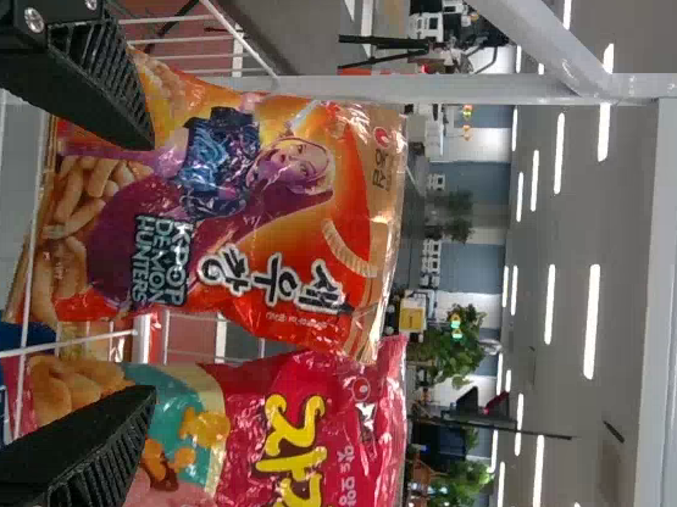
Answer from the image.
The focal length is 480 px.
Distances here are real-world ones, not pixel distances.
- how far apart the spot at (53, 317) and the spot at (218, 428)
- 11.3 centimeters
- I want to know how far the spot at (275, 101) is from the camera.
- 29.6 centimeters
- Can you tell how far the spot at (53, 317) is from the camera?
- 27.2 centimeters
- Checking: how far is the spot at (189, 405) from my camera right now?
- 27.2 centimeters
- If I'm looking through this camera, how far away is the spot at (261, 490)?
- 27.9 centimeters
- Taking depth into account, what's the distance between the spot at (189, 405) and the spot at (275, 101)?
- 18.7 centimeters
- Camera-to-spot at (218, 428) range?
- 27.2 centimeters
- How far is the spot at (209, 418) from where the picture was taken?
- 27.1 centimeters
